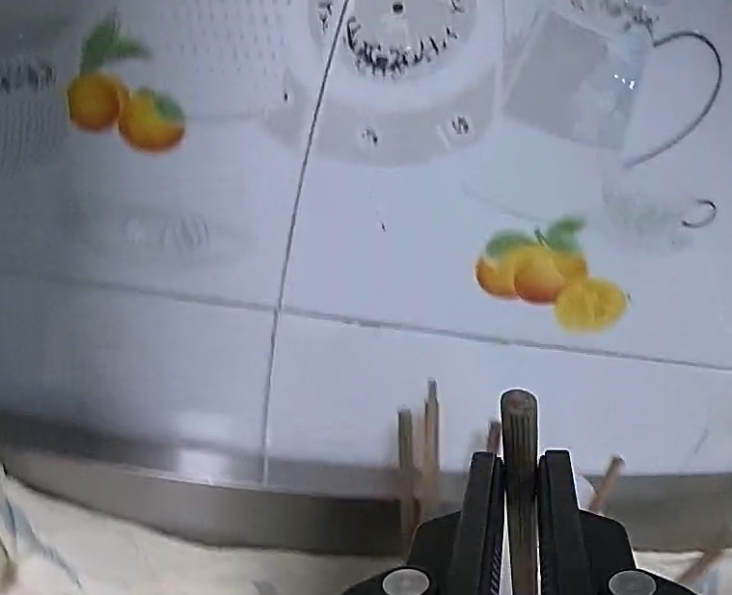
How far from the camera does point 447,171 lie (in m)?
0.28

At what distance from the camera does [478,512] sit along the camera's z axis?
0.10 meters

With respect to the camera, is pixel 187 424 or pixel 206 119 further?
pixel 187 424

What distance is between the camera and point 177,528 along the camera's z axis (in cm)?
36.3

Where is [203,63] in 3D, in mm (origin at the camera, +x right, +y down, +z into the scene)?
(-79, -103, 249)

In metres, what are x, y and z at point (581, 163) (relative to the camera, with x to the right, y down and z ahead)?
(0.107, -0.069, 0.283)

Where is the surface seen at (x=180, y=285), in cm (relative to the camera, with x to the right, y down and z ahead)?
(-10.0, -0.6, 30.7)

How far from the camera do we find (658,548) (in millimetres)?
434

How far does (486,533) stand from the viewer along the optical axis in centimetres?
9.3

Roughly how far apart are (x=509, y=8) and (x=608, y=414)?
274mm

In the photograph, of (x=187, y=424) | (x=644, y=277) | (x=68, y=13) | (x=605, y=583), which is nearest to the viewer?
(x=605, y=583)

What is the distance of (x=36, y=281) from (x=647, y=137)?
0.34 m

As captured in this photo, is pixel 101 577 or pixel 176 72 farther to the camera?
pixel 101 577

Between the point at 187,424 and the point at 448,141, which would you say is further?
the point at 187,424

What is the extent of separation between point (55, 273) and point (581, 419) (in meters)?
0.34

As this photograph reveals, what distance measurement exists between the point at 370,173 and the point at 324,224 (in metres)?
0.04

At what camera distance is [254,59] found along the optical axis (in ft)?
0.82

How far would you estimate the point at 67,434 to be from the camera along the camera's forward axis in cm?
34.5

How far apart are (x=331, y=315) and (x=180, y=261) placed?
0.284 feet

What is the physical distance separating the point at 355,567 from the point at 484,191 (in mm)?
269

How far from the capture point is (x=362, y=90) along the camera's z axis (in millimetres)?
261

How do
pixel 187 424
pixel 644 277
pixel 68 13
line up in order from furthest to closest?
pixel 187 424, pixel 644 277, pixel 68 13

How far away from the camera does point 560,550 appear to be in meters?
0.09
